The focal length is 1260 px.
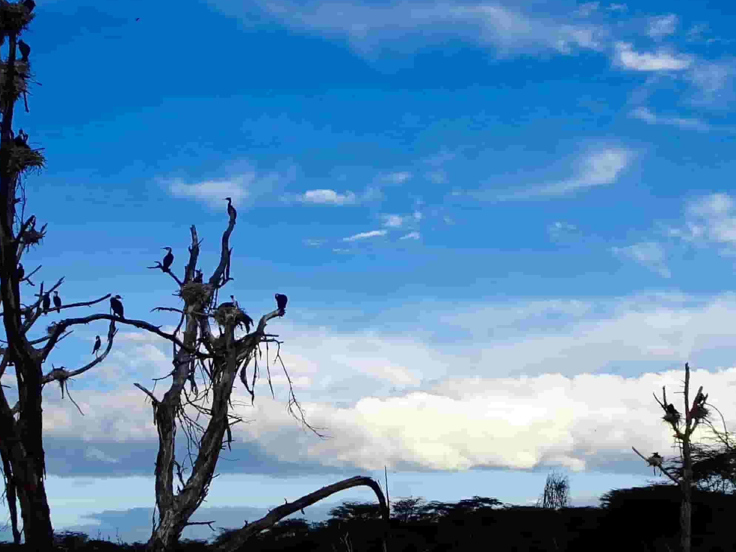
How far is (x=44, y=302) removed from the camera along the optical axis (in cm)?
2024

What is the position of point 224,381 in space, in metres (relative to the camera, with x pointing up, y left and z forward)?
(-2.20, 2.99, 26.45)

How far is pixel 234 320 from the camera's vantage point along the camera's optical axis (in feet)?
88.0

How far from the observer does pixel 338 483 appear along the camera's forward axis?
25.4 metres

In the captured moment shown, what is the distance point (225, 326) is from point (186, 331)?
3.97 feet

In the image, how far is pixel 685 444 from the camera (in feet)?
136

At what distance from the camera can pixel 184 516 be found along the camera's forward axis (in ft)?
87.8

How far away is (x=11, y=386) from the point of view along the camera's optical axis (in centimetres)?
2958

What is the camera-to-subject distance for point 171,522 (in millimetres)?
26837

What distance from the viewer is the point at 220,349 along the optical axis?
85.5 ft

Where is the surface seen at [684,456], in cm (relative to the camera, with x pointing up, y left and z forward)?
(-592, -1034, 4097)

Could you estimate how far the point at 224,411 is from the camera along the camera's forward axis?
26.7 m

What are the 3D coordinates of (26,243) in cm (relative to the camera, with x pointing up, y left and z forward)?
(52, 542, 2022)
